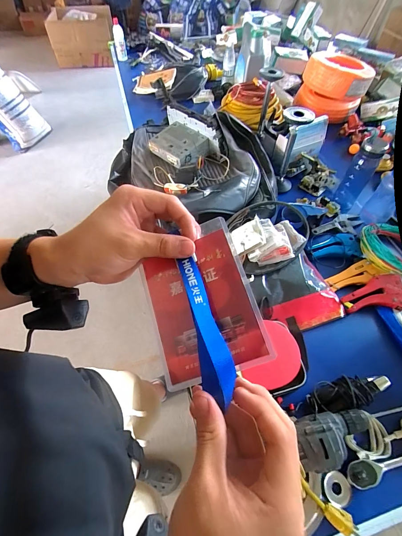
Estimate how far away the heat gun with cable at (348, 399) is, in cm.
55.1
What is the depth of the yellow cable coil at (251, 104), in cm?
125.3
